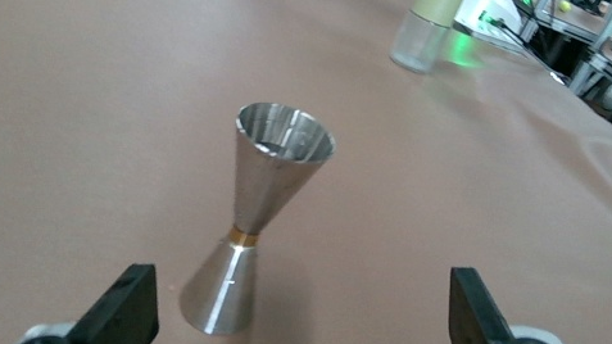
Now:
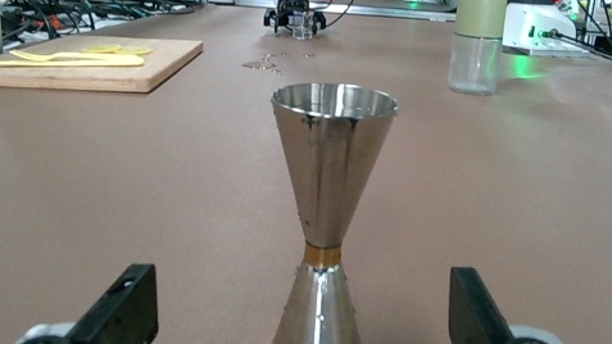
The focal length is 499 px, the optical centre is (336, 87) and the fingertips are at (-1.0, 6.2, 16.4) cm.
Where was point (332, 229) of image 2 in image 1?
[257, 223]
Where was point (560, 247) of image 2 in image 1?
[430, 245]
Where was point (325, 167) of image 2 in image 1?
[264, 186]
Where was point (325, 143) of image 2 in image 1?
[269, 171]
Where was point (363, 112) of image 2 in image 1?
[306, 147]
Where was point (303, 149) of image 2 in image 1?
[251, 169]
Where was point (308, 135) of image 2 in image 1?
[258, 162]
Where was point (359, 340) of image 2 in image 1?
[254, 298]
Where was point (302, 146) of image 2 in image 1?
[251, 167]
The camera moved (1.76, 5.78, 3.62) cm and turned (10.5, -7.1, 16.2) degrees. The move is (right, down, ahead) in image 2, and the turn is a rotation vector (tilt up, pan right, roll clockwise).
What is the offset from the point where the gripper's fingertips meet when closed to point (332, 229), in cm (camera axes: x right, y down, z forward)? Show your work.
In image 1: (257, 223)
Lens distortion: small
Corrected for the turn = (257, 223) rotated by (-10.5, 7.1, -16.2) degrees = (372, 334)
Shift in y = 334 - 229 = 105 px
Pixels from centre = 334 - 87 = 247 px
Depth = (focal length * move down - pixels from centre * move ahead) / shift = (499 * 5.78 - 247 * 3.62) / 105 = (2884.22 - 894.14) / 105 = 1990.08 / 105 = 19.0 cm
Right of the camera = (x - centre x) * depth / focal length = (332 - 336) * 19.0 / 499 = -0.2 cm
Down from the camera = (y - centre y) * depth / focal length = (229 - 87) * 19.0 / 499 = 5.4 cm
Offset = (right, down, depth) - fingertips = (-0.2, 5.4, 19.0) - (-1.0, 6.2, 16.4) = (0.8, -0.8, 2.6) cm
Is that point where the fingertips would close? no
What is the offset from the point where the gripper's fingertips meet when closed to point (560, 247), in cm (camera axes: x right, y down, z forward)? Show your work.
In image 1: (430, 245)
Lens distortion: small
Corrected for the turn = (430, 245) rotated by (-10.5, 7.1, -16.2) degrees = (565, 314)
Shift in y = 314 - 247 = 67 px
Pixels from centre = 314 - 87 = 227 px
Depth = (focal length * move down - pixels from centre * move ahead) / shift = (499 * 5.78 - 227 * 3.62) / 67 = (2884.22 - 821.74) / 67 = 2062.48 / 67 = 30.8 cm
Right of the camera = (x - centre x) * depth / focal length = (560 - 336) * 30.8 / 499 = 13.8 cm
Down from the camera = (y - centre y) * depth / focal length = (247 - 87) * 30.8 / 499 = 9.9 cm
Offset = (right, down, depth) - fingertips = (13.8, 9.9, 30.8) - (-1.0, 6.2, 16.4) = (14.8, 3.7, 14.4) cm
Is that point where the fingertips would close? no
